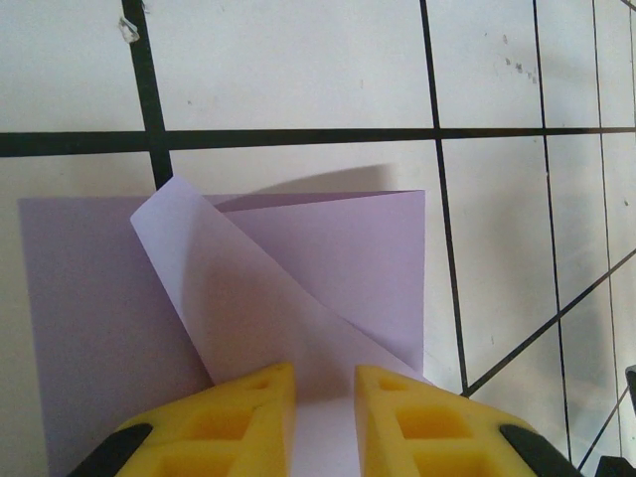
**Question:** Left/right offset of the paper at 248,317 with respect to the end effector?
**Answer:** Left: 0.6 inches

